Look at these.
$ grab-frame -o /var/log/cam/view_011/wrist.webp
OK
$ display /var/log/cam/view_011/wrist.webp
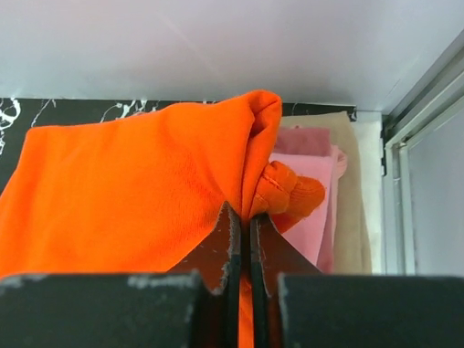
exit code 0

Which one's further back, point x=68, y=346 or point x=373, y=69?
Point x=373, y=69 sits farther back.

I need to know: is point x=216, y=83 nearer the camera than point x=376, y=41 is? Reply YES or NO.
NO.

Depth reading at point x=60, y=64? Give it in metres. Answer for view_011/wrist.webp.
0.32 m, roughly.

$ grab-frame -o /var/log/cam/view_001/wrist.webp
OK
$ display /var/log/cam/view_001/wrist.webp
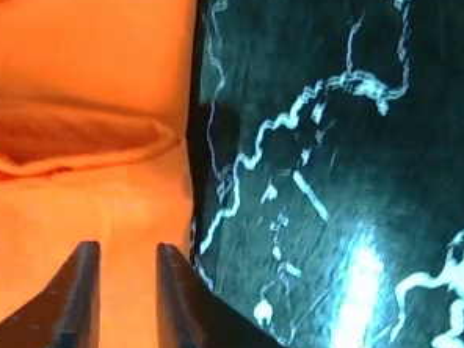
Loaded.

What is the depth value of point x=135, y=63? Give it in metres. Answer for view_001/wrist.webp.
It's roughly 0.18 m from the lens.

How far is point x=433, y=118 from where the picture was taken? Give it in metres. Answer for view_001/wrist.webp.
Roughly 0.18 m.

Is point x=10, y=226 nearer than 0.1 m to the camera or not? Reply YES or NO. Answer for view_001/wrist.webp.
NO.

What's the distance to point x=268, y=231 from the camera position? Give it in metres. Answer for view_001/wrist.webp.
I'd say 0.20 m.

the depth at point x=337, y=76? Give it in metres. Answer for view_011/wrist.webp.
The depth is 0.30 m.

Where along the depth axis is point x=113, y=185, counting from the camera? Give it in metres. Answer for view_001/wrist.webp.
0.18 m or so.

